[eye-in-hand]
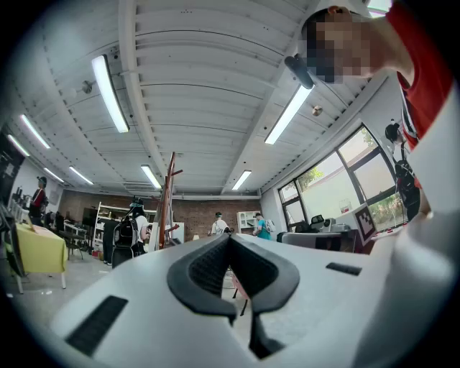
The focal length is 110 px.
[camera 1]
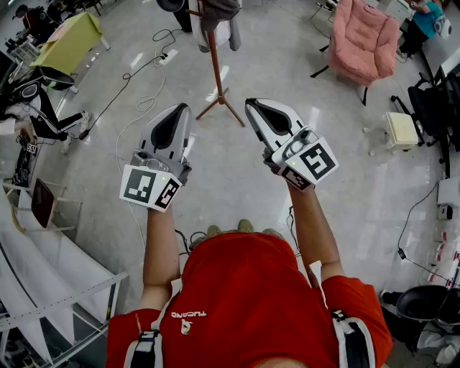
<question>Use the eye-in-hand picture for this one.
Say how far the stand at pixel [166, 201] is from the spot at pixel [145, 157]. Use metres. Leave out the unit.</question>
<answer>2.61</answer>
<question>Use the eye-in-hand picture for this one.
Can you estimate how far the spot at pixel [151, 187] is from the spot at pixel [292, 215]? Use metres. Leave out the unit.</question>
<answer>5.43</answer>
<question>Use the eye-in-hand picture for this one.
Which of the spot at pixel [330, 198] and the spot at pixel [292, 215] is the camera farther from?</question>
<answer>spot at pixel [292, 215]</answer>
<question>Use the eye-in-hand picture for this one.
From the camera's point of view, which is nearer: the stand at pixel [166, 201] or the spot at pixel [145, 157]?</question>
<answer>stand at pixel [166, 201]</answer>
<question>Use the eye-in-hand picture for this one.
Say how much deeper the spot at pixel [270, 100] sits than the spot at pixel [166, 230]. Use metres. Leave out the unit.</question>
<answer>0.76</answer>
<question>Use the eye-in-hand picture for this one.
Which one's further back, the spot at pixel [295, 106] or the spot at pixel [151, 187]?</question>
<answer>spot at pixel [151, 187]</answer>
